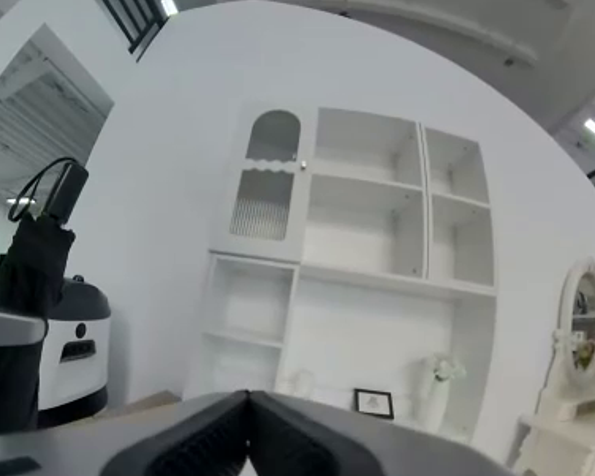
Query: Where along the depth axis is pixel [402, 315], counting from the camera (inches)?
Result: About 35.9 inches
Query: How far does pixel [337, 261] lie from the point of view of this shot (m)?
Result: About 0.964 meters
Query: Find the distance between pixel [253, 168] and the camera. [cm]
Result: About 80.2 centimeters
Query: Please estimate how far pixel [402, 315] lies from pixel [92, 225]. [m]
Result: About 1.586 meters
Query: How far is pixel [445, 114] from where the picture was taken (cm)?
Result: About 122.3 centimeters
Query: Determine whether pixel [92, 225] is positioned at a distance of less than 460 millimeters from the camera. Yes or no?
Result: No
